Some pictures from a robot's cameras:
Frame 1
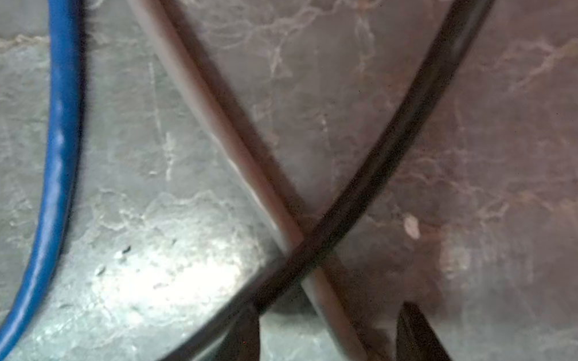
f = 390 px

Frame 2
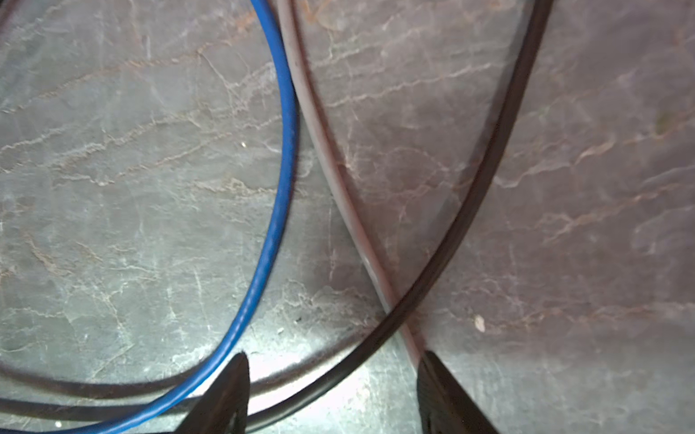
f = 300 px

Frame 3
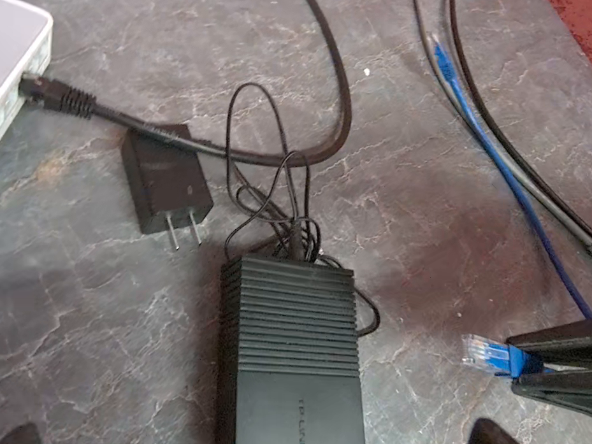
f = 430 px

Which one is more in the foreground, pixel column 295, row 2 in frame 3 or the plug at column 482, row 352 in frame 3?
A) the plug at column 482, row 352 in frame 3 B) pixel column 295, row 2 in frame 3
A
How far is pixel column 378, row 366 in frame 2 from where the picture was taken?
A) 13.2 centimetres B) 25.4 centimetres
A
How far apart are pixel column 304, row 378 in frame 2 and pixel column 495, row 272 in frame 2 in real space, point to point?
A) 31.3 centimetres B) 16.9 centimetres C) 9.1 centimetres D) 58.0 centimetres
C
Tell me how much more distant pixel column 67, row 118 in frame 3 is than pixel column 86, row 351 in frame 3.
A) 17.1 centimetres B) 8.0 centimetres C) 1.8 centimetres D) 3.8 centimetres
D
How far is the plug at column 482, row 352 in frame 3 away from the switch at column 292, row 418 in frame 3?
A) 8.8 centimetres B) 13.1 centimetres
A
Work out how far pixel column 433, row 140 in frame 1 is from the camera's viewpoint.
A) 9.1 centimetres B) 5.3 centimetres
A
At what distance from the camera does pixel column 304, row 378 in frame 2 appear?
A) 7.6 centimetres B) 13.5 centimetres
B
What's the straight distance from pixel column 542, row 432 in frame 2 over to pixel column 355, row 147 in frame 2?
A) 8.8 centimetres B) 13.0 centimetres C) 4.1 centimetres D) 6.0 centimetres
B
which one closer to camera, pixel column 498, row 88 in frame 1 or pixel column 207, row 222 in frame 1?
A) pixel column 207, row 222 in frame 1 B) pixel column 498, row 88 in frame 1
B
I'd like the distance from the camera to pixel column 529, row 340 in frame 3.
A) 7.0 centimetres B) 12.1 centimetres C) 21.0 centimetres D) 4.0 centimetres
C
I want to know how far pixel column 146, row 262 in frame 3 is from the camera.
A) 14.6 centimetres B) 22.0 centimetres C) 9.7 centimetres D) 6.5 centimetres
B
